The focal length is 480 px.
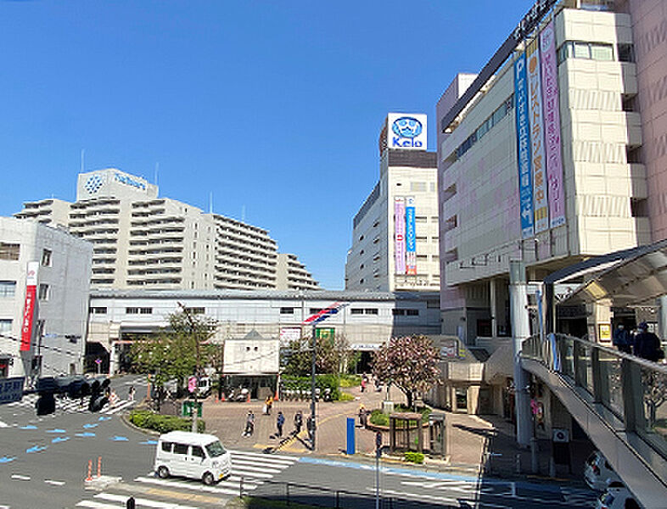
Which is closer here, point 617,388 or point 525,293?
point 617,388

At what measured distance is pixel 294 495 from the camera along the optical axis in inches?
693

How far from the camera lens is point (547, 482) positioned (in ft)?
67.1

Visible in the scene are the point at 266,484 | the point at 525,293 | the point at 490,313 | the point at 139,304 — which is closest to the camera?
the point at 266,484

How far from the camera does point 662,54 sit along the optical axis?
30172mm

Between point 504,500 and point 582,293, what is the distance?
9.49m

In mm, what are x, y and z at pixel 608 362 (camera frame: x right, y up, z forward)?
(4327, -1705, 7492)

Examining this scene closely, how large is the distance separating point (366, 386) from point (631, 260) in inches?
1796

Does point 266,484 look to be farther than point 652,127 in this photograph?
No

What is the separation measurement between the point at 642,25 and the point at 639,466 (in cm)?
3602

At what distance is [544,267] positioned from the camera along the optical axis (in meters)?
36.4

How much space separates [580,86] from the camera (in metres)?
31.7

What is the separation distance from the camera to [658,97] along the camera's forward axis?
3042 centimetres

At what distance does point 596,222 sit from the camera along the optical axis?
99.9 ft

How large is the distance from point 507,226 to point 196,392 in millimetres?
26856

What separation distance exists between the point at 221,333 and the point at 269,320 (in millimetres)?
6601

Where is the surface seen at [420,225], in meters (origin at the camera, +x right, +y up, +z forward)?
(14.32, 4.82, 78.25)

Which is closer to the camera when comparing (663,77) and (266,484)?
(266,484)

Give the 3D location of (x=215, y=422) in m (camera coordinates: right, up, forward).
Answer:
(-8.09, -11.45, 32.47)

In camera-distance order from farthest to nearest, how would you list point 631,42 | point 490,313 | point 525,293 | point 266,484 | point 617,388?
point 490,313, point 631,42, point 525,293, point 266,484, point 617,388

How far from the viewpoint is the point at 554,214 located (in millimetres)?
32594

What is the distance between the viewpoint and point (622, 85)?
3209cm

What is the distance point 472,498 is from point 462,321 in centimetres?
3459
